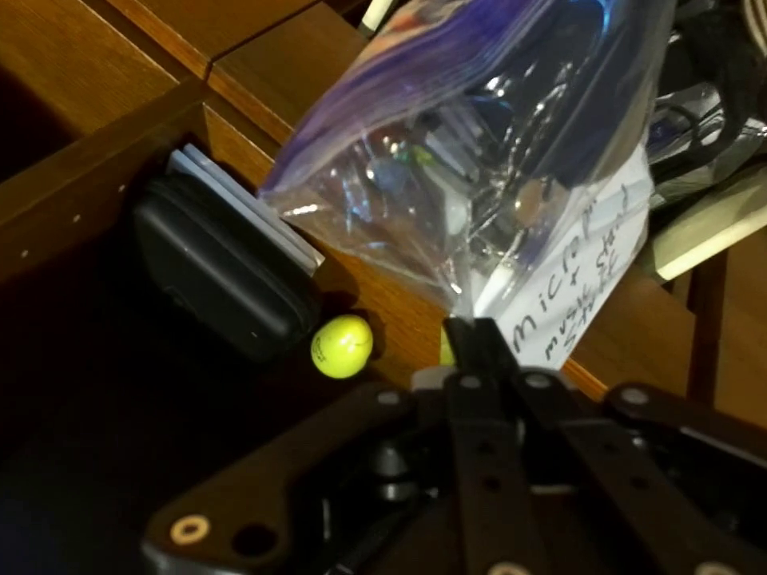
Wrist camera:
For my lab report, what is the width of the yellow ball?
Approx. 4.5 cm
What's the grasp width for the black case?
Approx. 6.2 cm
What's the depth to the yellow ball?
Approx. 36.4 cm
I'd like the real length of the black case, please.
Approx. 11.5 cm
